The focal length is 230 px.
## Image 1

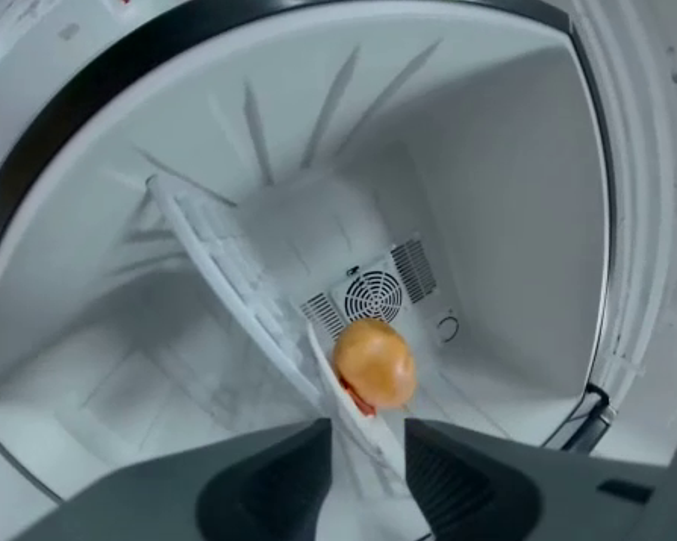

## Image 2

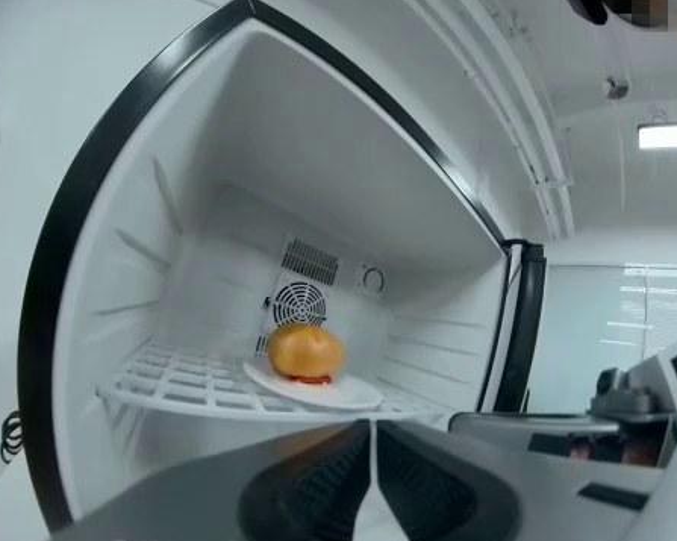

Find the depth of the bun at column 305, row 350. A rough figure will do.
around 21 cm
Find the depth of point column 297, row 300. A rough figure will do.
around 33 cm
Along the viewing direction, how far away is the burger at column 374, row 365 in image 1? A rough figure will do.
around 15 cm
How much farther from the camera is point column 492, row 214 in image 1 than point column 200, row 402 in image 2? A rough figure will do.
8 cm
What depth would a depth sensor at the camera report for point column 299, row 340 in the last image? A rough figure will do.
around 22 cm
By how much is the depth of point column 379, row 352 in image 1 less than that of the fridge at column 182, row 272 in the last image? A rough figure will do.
11 cm
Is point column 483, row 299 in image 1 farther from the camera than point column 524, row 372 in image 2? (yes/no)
yes
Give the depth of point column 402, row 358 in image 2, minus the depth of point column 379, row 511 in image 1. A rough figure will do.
17 cm
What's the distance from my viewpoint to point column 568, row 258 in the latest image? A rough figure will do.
around 180 cm
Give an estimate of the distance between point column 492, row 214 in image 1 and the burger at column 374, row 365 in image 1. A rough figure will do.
around 19 cm
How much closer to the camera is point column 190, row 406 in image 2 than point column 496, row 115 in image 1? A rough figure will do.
3 cm
